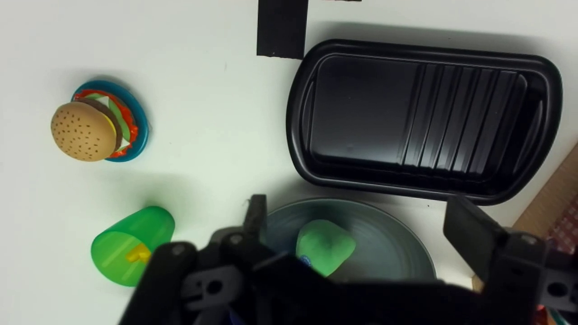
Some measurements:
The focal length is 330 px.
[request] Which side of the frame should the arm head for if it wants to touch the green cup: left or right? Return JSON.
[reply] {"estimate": "left"}
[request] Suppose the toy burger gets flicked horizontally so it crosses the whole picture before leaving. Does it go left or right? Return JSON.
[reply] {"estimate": "right"}
